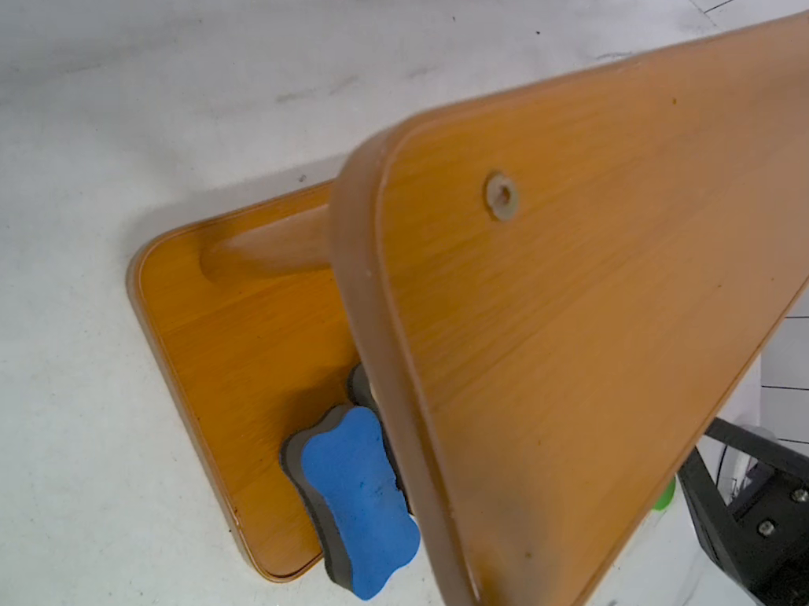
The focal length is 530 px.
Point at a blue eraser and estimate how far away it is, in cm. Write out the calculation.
Pixel: (337, 468)
Opposite edges: (321, 421), (388, 578)
Apparent size = sqrt((388 - 321)^2 + (578 - 421)^2) = 171 px
True size ≈ 6.9 cm
Depth = focal length * true size / apparent size = 530 * 6.9 / 171 = 21.4 cm
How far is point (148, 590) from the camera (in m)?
0.19
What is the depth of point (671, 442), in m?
0.14
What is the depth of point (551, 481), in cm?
10.5
